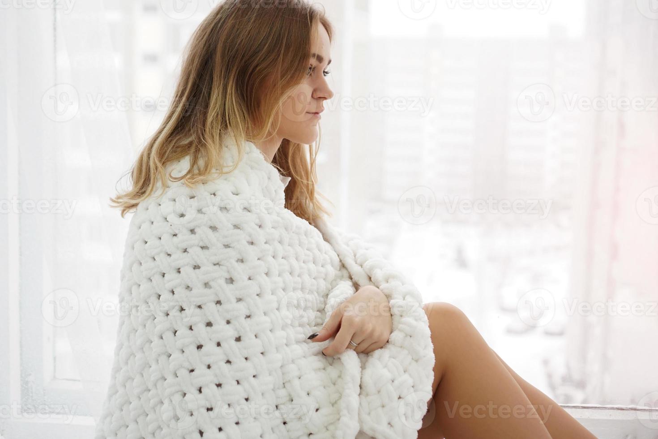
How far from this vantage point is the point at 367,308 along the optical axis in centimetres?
88

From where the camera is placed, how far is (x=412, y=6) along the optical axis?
1310mm

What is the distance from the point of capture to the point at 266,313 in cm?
79

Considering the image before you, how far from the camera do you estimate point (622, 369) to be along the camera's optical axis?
4.40 ft

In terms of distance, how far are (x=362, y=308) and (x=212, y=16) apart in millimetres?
632

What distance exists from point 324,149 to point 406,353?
0.67m

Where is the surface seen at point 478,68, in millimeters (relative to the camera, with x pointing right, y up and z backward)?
(392, 395, -1298)

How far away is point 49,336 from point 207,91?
90 cm

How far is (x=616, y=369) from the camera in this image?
4.41ft

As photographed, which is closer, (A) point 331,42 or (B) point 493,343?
(A) point 331,42

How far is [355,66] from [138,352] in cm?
90

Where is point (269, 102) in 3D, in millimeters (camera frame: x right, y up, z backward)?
(-113, 223, -947)

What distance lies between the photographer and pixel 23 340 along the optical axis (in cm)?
137

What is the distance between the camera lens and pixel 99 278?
132 cm

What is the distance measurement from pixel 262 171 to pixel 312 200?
32cm

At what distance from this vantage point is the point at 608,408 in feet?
4.47

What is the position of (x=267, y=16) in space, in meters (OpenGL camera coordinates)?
(-0.12, 0.39, -0.94)

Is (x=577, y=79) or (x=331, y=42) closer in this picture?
(x=331, y=42)

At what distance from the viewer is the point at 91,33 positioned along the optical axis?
4.09 ft

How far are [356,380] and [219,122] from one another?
51 cm

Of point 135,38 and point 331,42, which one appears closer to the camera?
point 331,42
